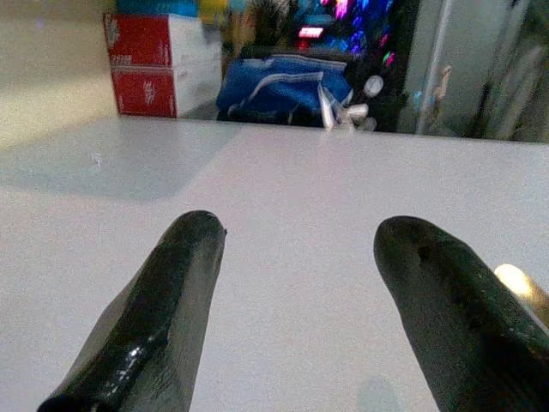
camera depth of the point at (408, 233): 86 mm.
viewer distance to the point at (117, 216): 357 mm.
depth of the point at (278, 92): 768 mm.
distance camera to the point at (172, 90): 778 mm.
